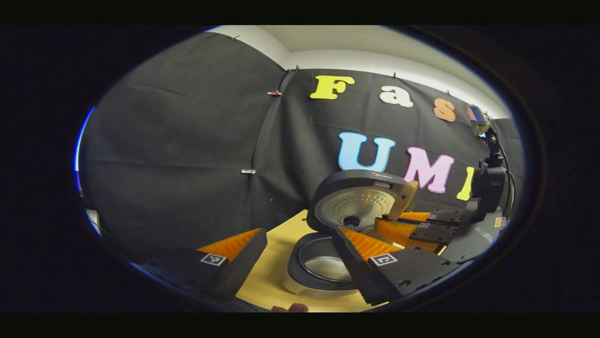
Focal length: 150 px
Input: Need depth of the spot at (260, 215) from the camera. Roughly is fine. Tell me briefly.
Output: I'd say 108 centimetres.
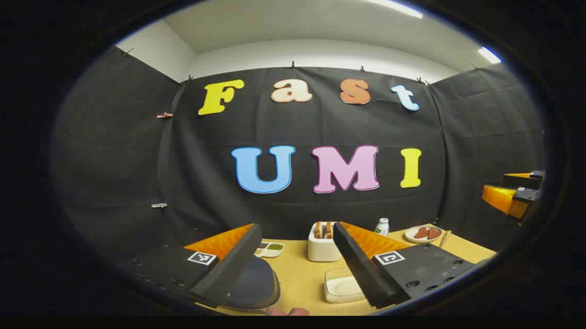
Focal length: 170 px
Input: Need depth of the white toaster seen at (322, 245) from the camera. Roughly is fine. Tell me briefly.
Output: I'd say 53 centimetres.
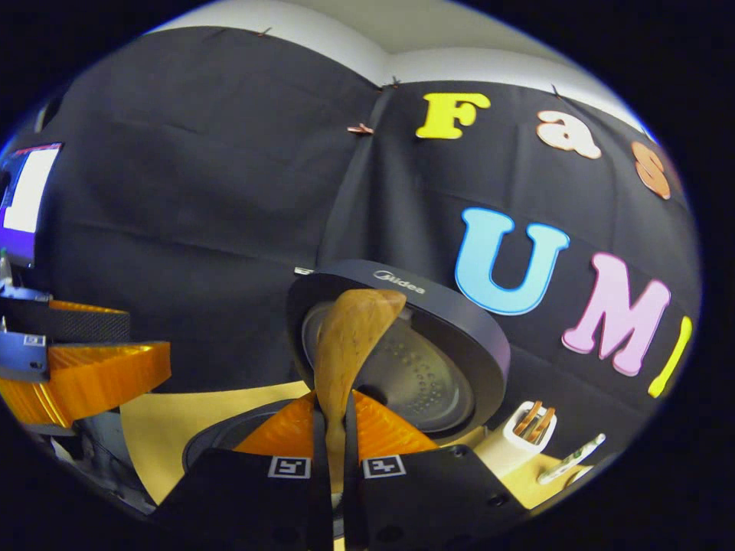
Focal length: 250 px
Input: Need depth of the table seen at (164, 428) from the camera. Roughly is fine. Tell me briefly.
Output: I'd say 29 centimetres.
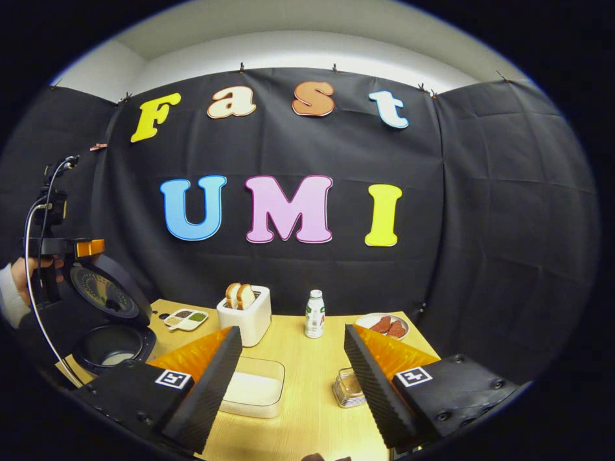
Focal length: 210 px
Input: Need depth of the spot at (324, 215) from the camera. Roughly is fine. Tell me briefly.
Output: I'd say 89 centimetres.
